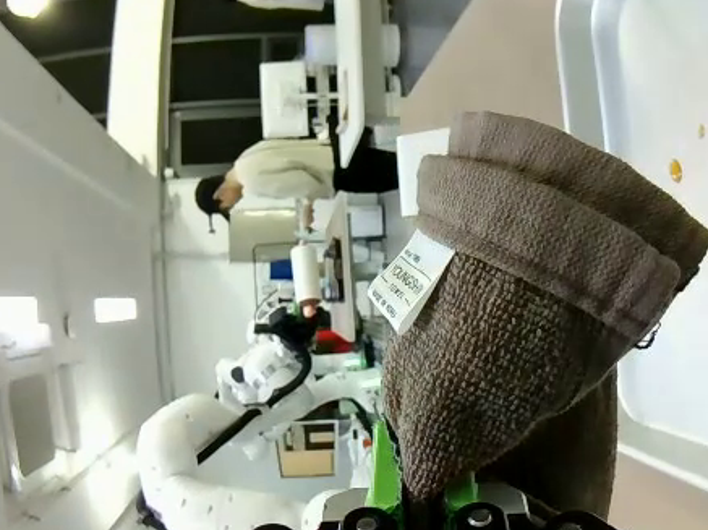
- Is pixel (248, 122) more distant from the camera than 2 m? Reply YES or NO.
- YES
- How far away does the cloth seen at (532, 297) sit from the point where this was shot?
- 0.11 m
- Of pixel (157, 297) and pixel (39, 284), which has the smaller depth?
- pixel (39, 284)
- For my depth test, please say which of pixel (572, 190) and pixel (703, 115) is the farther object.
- pixel (703, 115)
